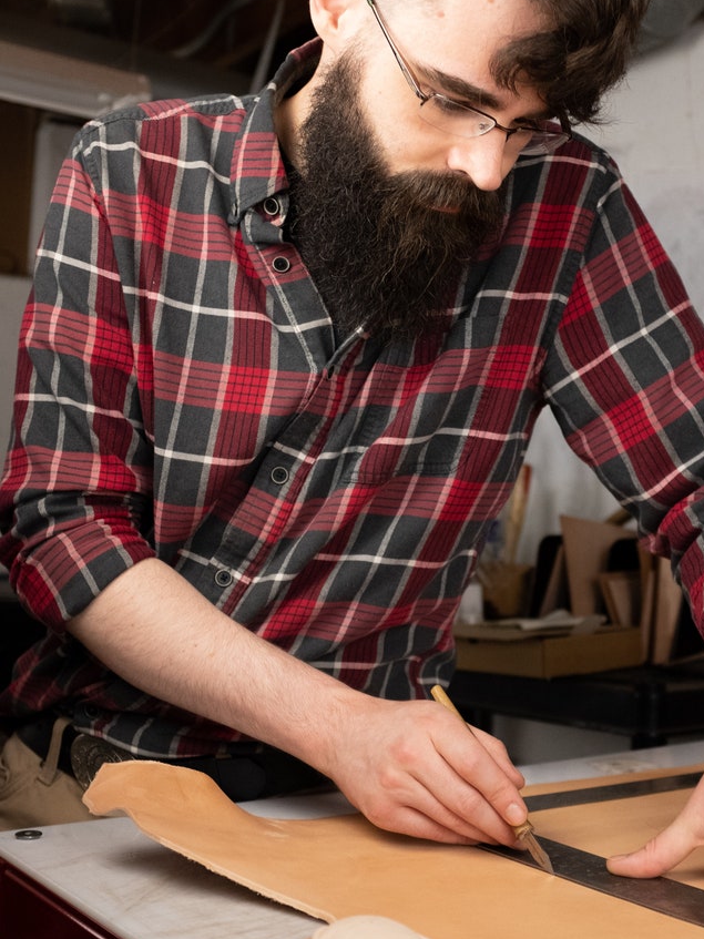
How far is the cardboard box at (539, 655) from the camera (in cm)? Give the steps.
Endpoints: (455, 661), (643, 648)
True size ≈ 35.6 cm
Size in pixels = √((643 - 455)² + (661 - 648)²) = 188 px
Focal length ≈ 1230 px
Distance = focal length × true size / size in pixels = 1230 × 35.6 / 188 = 232.9 cm
